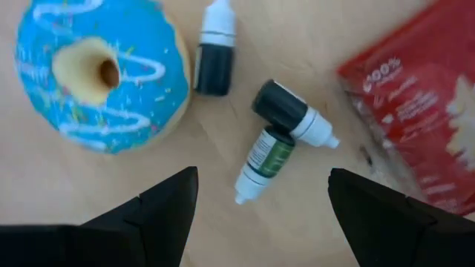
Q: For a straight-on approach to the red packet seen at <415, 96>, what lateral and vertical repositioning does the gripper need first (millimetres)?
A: Right by 68 mm; up by 34 mm
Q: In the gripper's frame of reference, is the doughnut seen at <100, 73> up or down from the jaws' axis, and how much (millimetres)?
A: Up by 43 mm
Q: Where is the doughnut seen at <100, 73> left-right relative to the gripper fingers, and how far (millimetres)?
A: Left by 80 mm
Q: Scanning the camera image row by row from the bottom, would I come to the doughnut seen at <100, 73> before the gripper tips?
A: No
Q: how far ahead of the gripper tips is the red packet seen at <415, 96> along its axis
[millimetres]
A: 9 mm
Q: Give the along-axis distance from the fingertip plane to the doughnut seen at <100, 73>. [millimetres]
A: 26 mm
